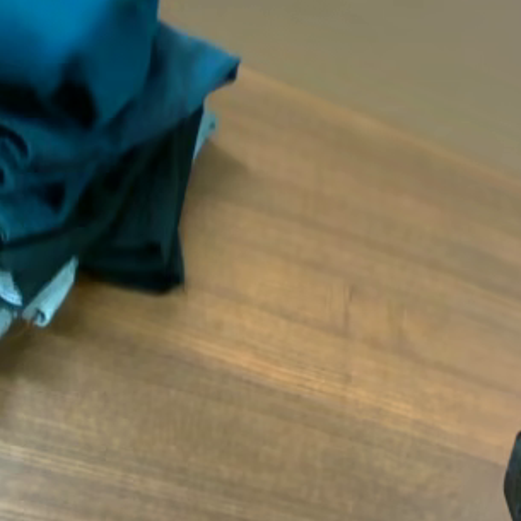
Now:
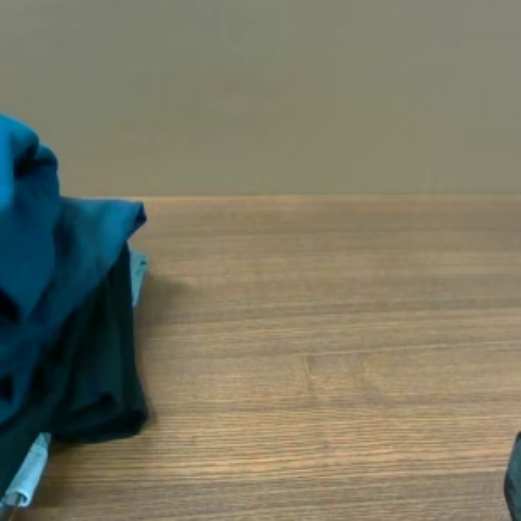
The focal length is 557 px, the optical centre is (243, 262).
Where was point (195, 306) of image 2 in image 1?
[250, 191]
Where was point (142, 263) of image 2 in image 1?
[211, 126]
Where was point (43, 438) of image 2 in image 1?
[73, 262]
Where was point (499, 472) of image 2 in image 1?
[504, 467]
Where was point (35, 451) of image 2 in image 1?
[64, 274]
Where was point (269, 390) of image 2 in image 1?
[304, 303]
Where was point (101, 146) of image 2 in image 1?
out of view
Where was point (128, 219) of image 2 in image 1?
[221, 71]
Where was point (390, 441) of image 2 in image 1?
[411, 398]
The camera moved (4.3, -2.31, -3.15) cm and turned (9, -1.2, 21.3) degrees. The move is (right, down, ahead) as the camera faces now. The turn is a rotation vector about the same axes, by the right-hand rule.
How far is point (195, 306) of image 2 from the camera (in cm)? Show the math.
Match in image 1: (250, 191)
Lens distortion: small
With the camera's turn undone = (250, 191) rotated by (-9, 1.2, -21.3) degrees = (251, 277)
Disparity in x = 251 − 195 = 56 px
Pixels from centre = 251 − 243 = 8 px
Depth = (focal length × move right − pixels from centre × move ahead) / disparity = (557 × 4.3 − 8 × (-3.15)) / 56 = (2395.1 − (-25.2)) / 56 = 2420.3 / 56 = 43.2 cm
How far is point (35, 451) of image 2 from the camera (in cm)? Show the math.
Match in image 1: (64, 274)
Lens distortion: small
With the camera's turn undone = (64, 274) rotated by (-9, 1.2, -21.3) degrees = (105, 424)
Disparity in x = 105 − 35 = 70 px
Pixels from centre = 105 − 243 = -138 px
Depth = (focal length × move right − pixels from centre × move ahead) / disparity = (557 × 4.3 − (-138) × (-3.15)) / 70 = (2395.1 − 434.7) / 70 = 1960.4 / 70 = 28.0 cm
